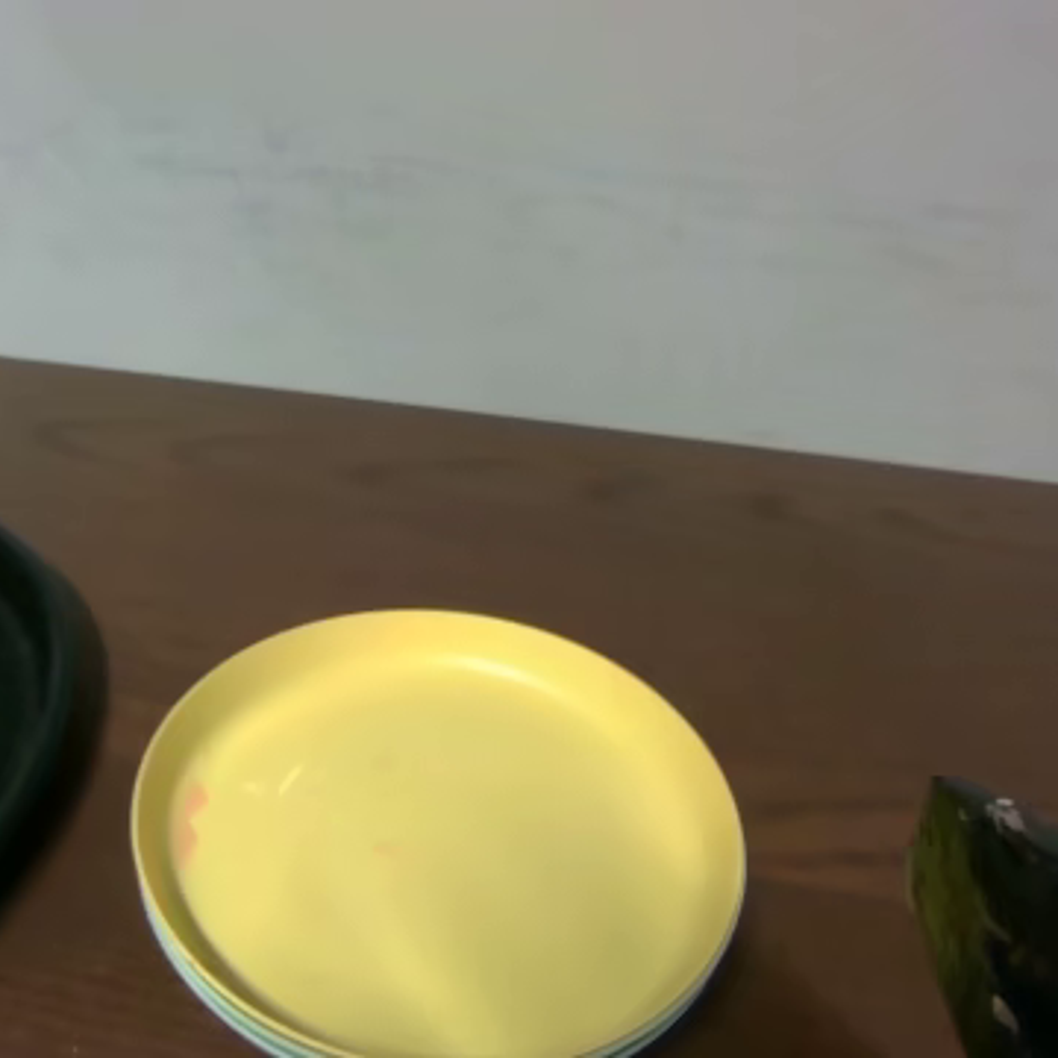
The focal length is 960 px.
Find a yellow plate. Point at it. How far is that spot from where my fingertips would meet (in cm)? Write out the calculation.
Where the fingertips would meet: at (409, 875), depth ≈ 9.5 cm
Yellow plate: at (442, 850), depth ≈ 30.0 cm
Ahead = object depth - fingertip depth = 30.0 - 9.5 = 20.5 cm
Right of the fingertips ≈ 1.0 cm
Down from the fingertips ≈ 6.8 cm
Distance = √(ahead² + right² + down²) = √(20.5² + 1.0² + 6.8²) = 21.6 cm
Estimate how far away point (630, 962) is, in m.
0.269
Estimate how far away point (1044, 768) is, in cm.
36.3
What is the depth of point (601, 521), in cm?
51.4
